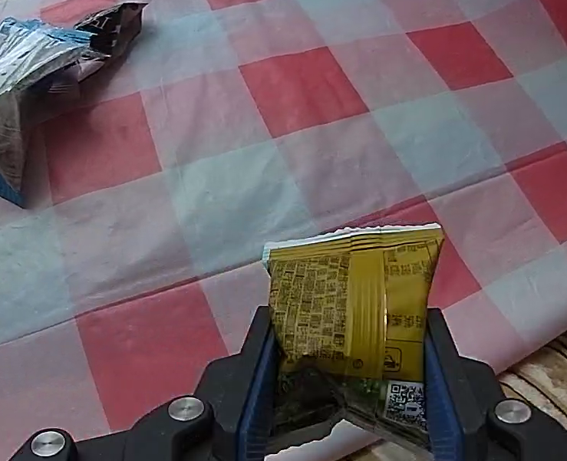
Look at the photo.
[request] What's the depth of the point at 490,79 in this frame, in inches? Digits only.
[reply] 10.5
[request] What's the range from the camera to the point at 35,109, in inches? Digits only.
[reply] 8.6
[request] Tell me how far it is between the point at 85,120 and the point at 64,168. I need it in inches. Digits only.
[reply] 1.2
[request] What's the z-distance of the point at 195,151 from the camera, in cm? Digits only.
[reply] 22.6
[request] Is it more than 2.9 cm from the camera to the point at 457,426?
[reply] Yes.
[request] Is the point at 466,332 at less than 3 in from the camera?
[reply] No.
